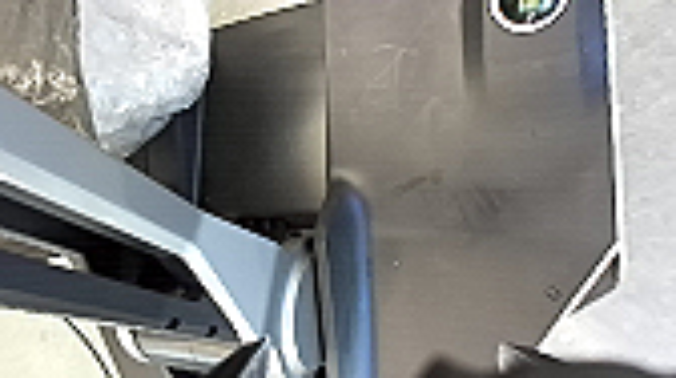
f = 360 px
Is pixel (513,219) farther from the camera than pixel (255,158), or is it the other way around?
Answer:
pixel (255,158)
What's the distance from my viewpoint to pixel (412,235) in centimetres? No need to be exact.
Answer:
31 cm
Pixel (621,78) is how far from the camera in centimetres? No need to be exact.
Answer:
48 cm
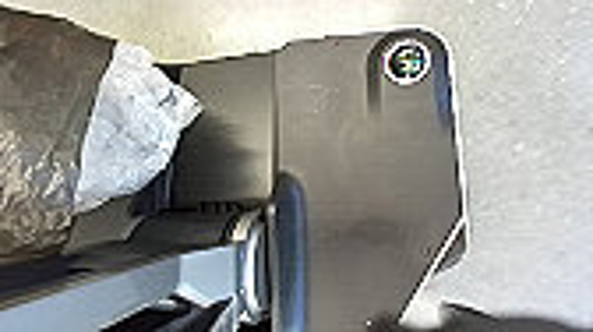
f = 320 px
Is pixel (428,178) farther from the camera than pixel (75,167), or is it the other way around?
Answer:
pixel (428,178)
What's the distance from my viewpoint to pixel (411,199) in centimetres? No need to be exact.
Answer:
38 cm
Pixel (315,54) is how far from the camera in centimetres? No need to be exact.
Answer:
43 cm
